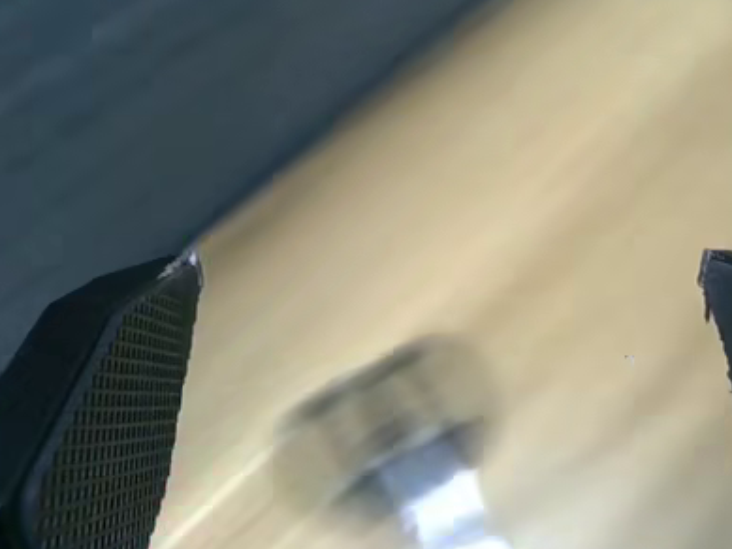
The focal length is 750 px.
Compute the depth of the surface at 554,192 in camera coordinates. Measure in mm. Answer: Maybe 312 millimeters.
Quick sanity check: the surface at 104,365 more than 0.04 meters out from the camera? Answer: yes
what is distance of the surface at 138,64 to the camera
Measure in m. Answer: Roughly 0.248 meters from the viewpoint.
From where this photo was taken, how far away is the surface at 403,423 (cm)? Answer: Close to 27.7 centimeters.
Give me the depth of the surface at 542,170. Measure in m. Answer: The surface at 542,170 sits about 0.319 meters away.
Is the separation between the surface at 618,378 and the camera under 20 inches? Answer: yes
